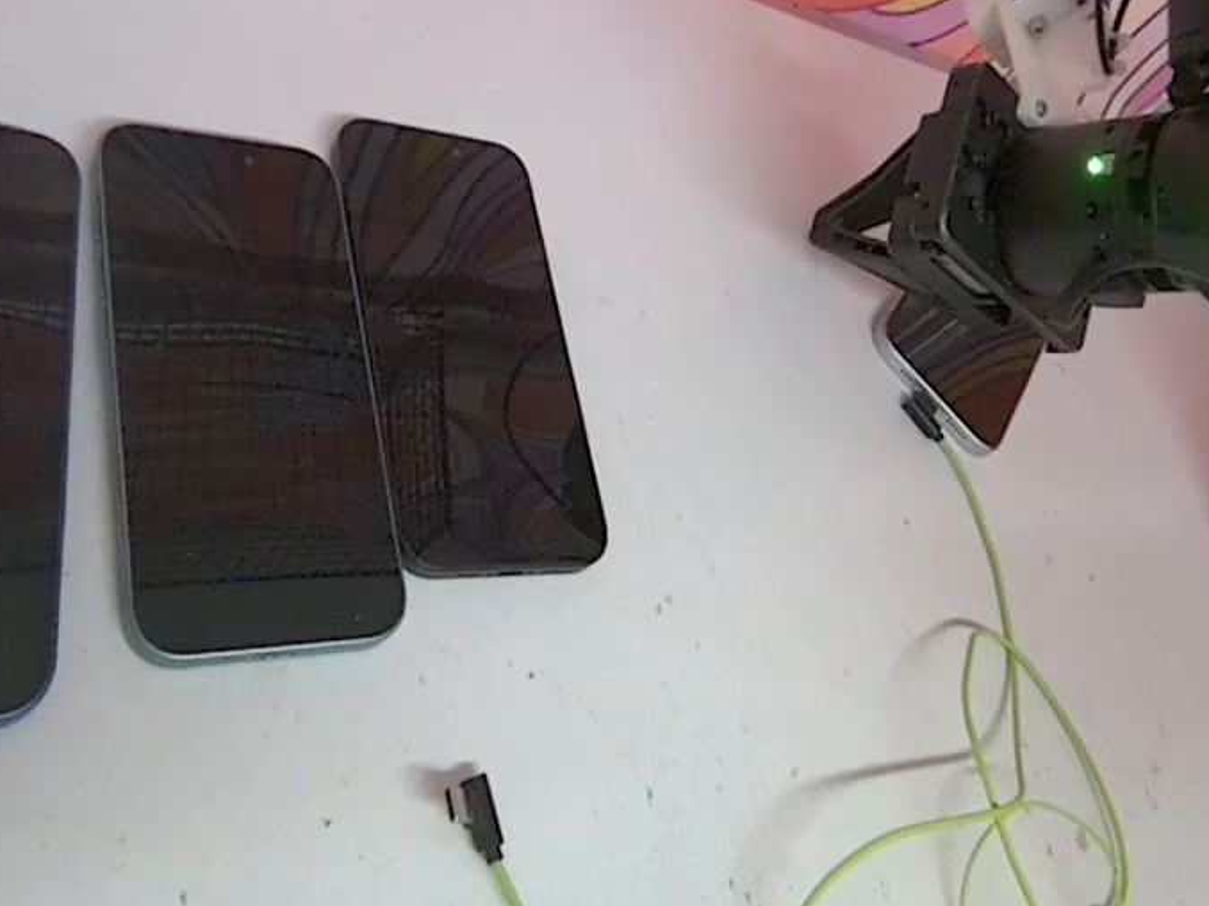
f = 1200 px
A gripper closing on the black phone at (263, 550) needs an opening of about 2.7 inches.
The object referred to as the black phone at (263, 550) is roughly 5.8 inches long.
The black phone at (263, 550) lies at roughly 12.0 inches from the camera.
